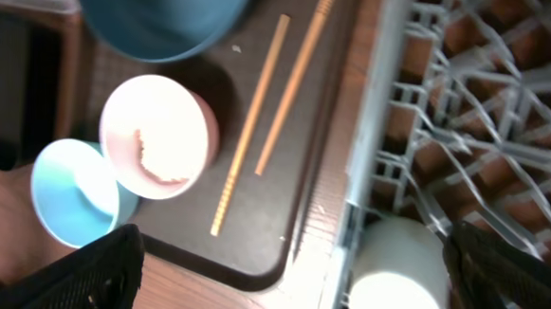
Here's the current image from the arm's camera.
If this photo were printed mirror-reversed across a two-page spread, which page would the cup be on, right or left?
right
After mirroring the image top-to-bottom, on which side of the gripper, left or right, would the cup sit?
left
